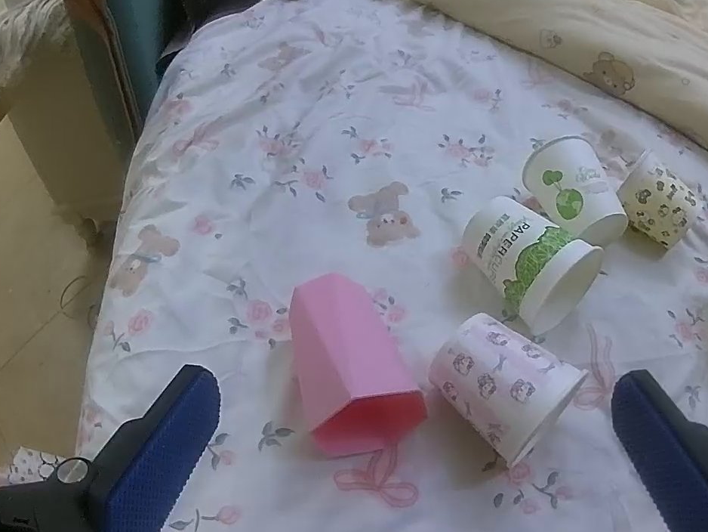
Picture a shutter sliding down over the image from the top. Which gets covered first: the yellow-print cup seen at (660, 202) or the pink-print paper cup seen at (505, 385)?
The yellow-print cup.
In 'from the camera, the pink plastic cup seen at (348, 362) is on the ___ of the green-sprout cup seen at (574, 188)', which option is correct, right or left?
Left.
If an outpainting tool extended the scene outward past the pink-print paper cup seen at (505, 385), away from the yellow-print cup seen at (660, 202), which border would grow, right or left?
Left.
If the camera faces along -z, as in OpenGL, which would have the larger z coordinate, the pink-print paper cup seen at (505, 385) or the yellow-print cup seen at (660, 202)?
The pink-print paper cup.
Reading the image from its left edge, does the pink-print paper cup seen at (505, 385) come later than the pink plastic cup seen at (348, 362)?
Yes.
In a y-up frame laid over the photo, is the y component of the offset vector from the green-sprout cup seen at (574, 188) toward the pink plastic cup seen at (348, 362) positive or negative?
Negative.
